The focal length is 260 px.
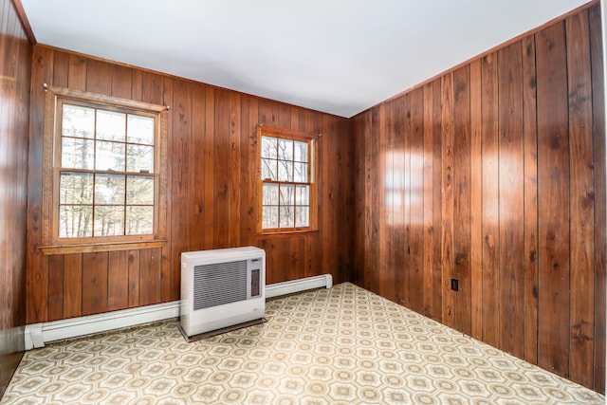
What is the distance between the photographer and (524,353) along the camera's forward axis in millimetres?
2031

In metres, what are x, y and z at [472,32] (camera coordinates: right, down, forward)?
(1.30, -1.30, 2.01)

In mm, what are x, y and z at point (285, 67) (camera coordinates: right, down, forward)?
(-180, -1311, 2553)

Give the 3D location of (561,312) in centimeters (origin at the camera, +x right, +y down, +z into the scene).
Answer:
(180, 77, 183)

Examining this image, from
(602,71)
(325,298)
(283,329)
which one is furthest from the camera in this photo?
(325,298)

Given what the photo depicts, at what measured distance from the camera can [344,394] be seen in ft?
5.48

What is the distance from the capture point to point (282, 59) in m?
2.41

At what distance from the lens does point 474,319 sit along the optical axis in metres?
2.37

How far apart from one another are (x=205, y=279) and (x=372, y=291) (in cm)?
220

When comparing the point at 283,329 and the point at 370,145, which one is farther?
the point at 370,145

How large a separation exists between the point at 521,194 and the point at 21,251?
389 cm

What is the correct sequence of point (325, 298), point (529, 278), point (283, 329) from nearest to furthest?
point (529, 278)
point (283, 329)
point (325, 298)

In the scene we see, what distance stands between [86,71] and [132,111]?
0.45 meters

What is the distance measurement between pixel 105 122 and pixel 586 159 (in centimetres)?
384

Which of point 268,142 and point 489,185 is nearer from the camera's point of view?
point 489,185

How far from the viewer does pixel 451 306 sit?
256cm

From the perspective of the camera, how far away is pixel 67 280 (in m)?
2.29

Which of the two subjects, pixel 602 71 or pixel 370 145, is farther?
pixel 370 145

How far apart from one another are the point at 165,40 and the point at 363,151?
2.63m

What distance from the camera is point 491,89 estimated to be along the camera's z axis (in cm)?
226

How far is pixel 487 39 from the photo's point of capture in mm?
2090

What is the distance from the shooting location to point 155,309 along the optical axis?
262 centimetres

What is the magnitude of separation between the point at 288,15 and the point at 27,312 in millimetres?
3103
